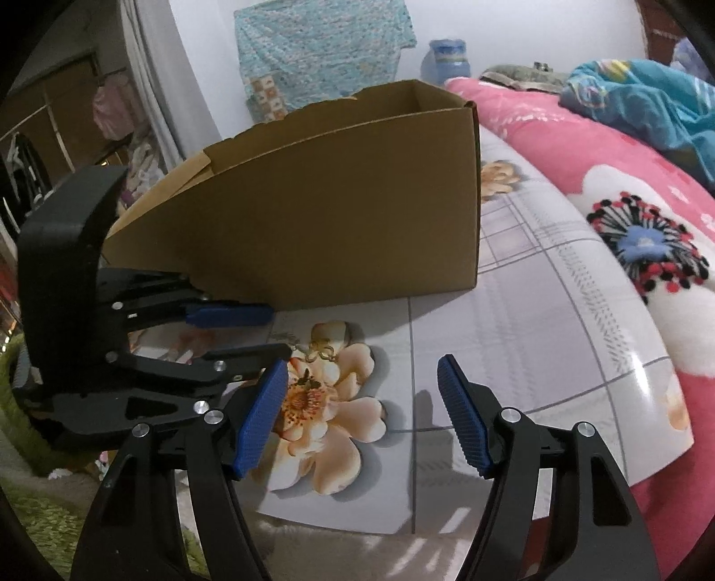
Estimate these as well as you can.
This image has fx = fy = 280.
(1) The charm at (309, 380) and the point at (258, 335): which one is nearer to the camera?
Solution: The charm at (309, 380).
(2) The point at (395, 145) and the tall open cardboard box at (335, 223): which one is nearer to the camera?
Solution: The point at (395, 145).
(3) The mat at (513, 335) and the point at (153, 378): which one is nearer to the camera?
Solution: The point at (153, 378).
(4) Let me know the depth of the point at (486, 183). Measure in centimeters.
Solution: 22.6 centimeters.
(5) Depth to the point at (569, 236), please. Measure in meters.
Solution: 0.149 meters.
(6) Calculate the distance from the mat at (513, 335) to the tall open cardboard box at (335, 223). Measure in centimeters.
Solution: 11.1 centimeters.
